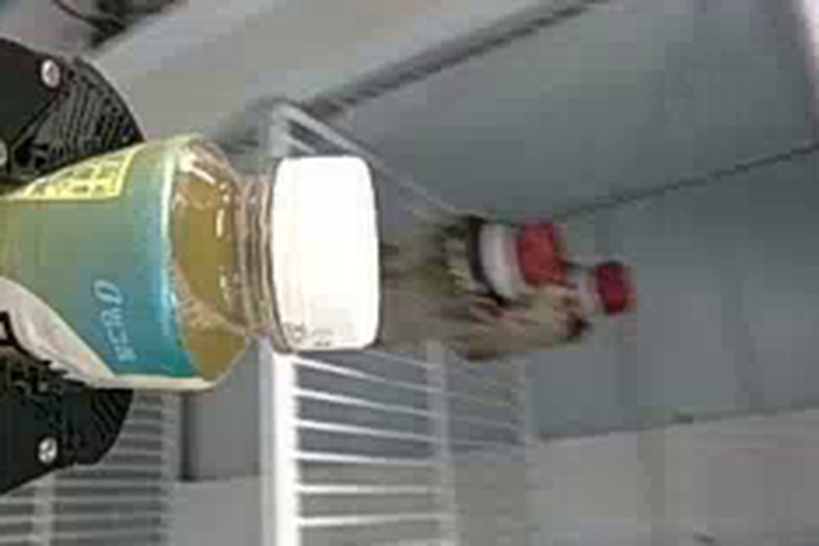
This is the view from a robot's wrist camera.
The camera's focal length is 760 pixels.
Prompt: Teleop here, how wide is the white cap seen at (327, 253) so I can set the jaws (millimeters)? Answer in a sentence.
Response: The white cap seen at (327, 253) is approximately 21 mm in width.

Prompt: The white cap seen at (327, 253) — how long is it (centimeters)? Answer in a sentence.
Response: The longest visible dimension of the white cap seen at (327, 253) is 3.7 cm.

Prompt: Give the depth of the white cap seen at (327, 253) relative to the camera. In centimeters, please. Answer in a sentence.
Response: From where the picture was taken, the white cap seen at (327, 253) is about 14.2 cm away.

